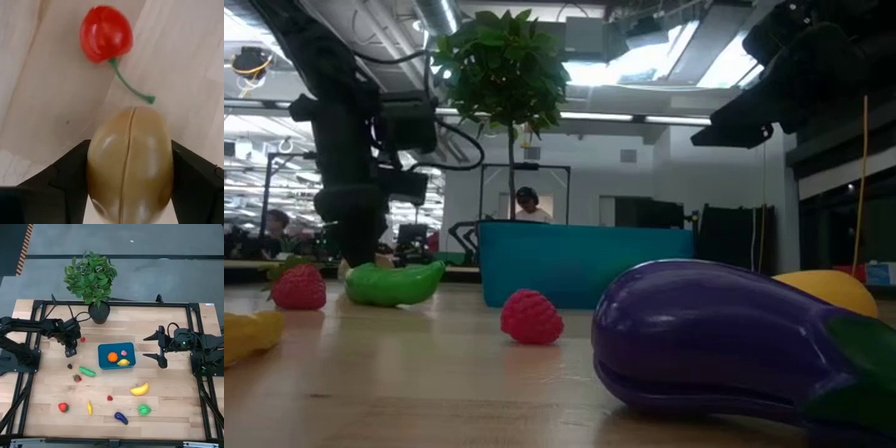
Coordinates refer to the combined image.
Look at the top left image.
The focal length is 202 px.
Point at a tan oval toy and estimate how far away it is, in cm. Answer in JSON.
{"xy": [129, 163], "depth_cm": 7.2}
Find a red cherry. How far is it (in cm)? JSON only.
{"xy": [105, 34], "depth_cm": 8.9}
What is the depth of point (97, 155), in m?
0.076
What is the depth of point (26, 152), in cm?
11.1
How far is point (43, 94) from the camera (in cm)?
10.8
